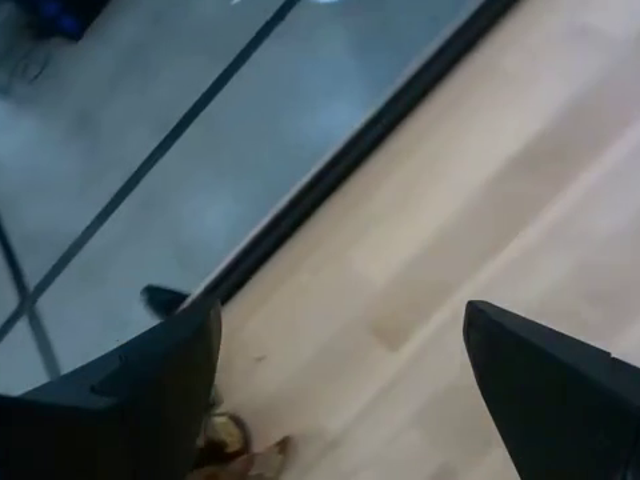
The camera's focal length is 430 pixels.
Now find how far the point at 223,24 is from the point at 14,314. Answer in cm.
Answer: 155.8
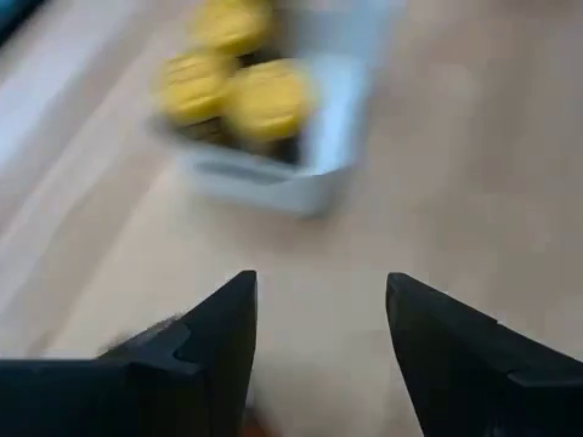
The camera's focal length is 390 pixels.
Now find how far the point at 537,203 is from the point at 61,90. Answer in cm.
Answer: 44.4
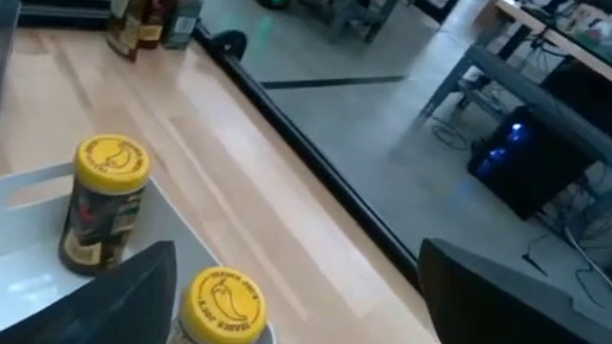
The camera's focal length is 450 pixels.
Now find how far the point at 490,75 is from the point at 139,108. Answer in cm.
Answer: 319.1
